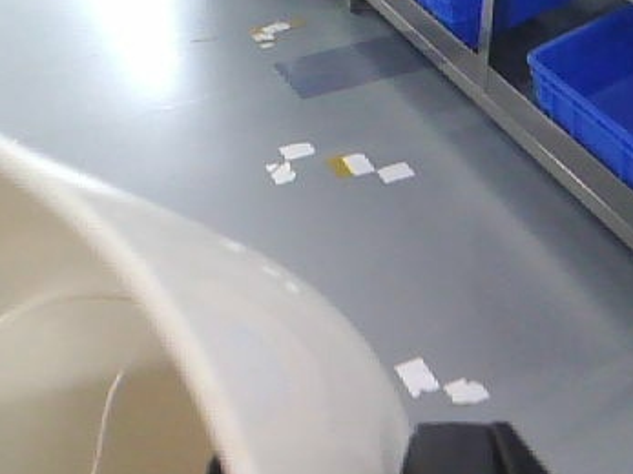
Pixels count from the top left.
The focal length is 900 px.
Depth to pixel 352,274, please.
The camera is 5 feet from pixel 352,274.
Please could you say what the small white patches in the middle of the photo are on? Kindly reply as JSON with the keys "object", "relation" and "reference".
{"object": "small white patches", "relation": "on", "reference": "grey surface"}
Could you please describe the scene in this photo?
A large, curved cream-coloured object, open like a container, fills the lower left, close to the camera. Behind it is a smooth grey surface with scattered white and yellowish patches and a bright reflection. At the upper right, blue plastic containers sit by a metal frame, and part of something dark shows at the bottom edge.
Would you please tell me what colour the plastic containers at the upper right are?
They are blue.
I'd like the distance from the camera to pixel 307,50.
Estimated at 7 feet.
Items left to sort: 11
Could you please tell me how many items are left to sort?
11 items
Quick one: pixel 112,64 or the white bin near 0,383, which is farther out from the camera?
Looks like pixel 112,64.
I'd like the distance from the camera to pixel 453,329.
Close to 5 feet.
